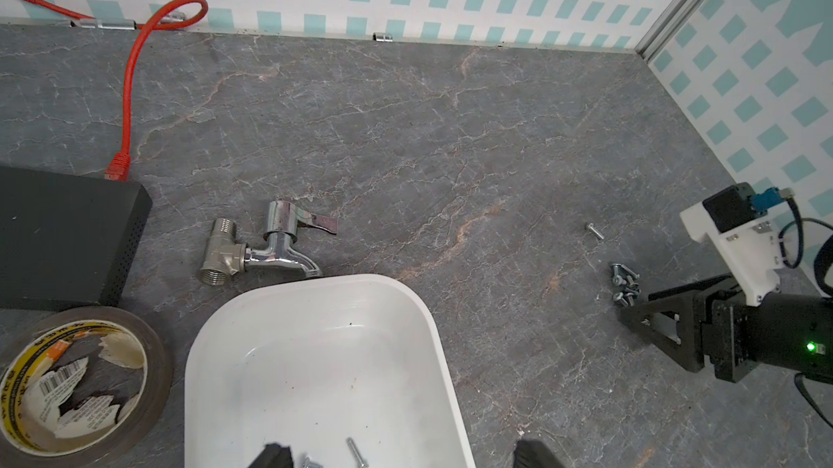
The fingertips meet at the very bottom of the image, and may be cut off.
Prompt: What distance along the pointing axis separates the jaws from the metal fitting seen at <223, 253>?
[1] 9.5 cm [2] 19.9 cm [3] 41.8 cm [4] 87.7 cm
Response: 2

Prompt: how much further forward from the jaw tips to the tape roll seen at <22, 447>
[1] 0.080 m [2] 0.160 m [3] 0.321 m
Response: 1

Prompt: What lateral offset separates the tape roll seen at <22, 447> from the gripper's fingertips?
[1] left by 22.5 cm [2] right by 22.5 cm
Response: 1

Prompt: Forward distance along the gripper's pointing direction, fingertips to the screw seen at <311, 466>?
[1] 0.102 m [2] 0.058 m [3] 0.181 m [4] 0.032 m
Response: 1

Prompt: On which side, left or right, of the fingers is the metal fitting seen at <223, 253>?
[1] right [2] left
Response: 2

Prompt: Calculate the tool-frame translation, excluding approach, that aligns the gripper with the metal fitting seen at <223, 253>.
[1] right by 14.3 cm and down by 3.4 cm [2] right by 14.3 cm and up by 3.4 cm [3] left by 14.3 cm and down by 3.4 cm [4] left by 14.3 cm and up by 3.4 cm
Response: 3

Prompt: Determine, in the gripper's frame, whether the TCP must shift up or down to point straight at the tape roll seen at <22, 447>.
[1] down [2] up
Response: 1

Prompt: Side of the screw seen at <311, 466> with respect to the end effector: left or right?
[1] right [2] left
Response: 2

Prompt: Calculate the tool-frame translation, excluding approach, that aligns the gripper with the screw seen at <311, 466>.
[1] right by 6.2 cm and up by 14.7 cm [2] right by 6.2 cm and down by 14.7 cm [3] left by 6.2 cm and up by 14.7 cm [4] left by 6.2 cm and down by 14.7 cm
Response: 4

